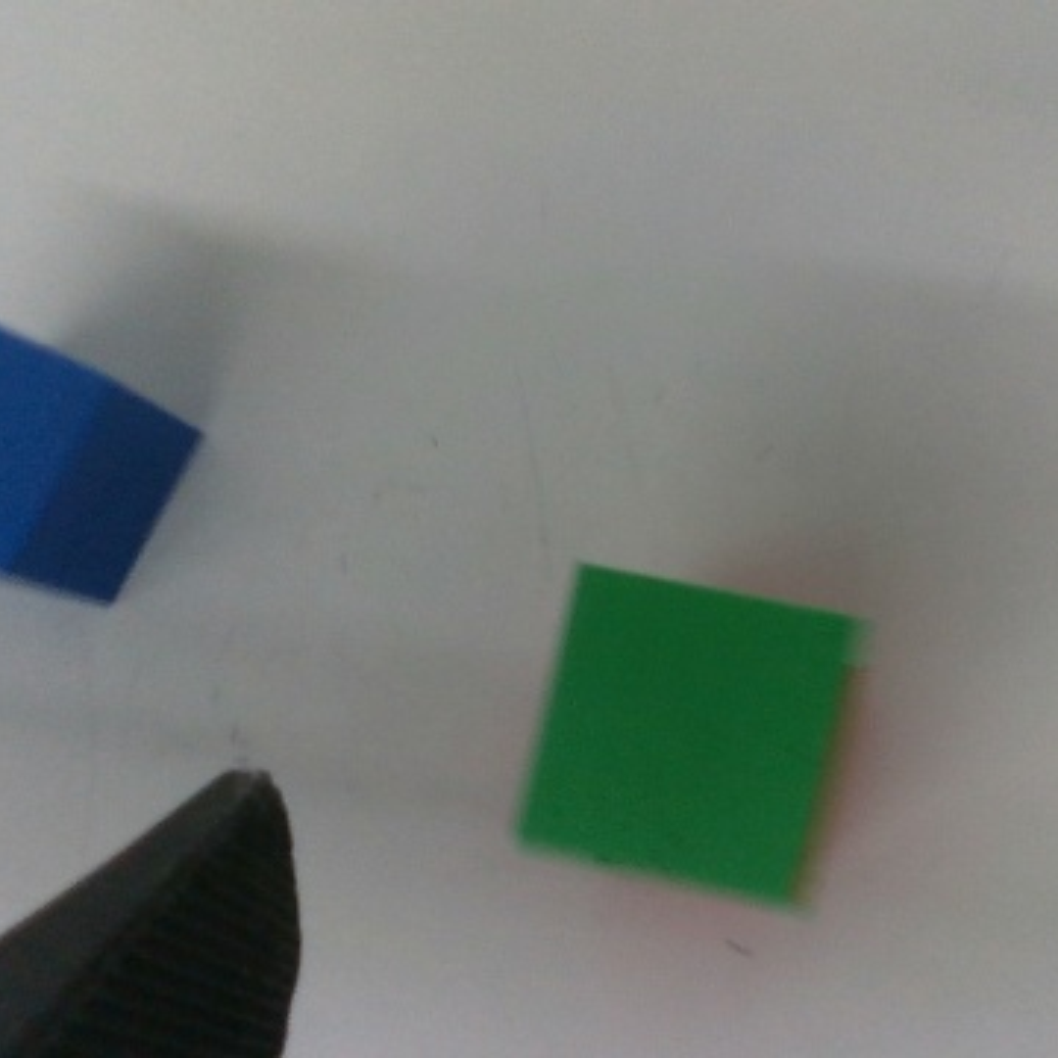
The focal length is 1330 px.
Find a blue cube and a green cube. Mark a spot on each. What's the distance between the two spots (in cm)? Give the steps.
Blue cube: pixel (7, 451), depth ≈ 29.3 cm
Green cube: pixel (697, 692), depth ≈ 22.2 cm
Offset in the image plane ≈ 15.4 cm
Depth offset = 29.3 − 22.2 = 7.1 cm
Distance = √(offset in the image plane² + depth offset²) = √(15.4² + 7.1²) = 17.0 cm
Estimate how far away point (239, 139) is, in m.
0.353
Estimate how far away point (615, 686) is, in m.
0.223
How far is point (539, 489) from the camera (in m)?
0.332
